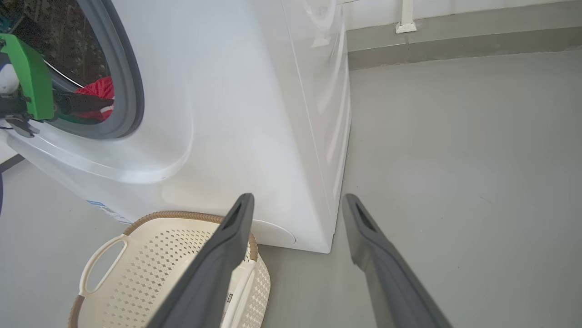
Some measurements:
Comparing pixel (469, 258) and pixel (231, 61), the more distant object is pixel (469, 258).
The distance from the camera to pixel (63, 202) is 30.4 inches.
The distance from pixel (383, 169) to pixel (469, 258) is 8.6 inches.
The camera sees pixel (383, 169) at a depth of 19.3 inches.
Measured from the camera, pixel (120, 231) is 23.1 inches away.
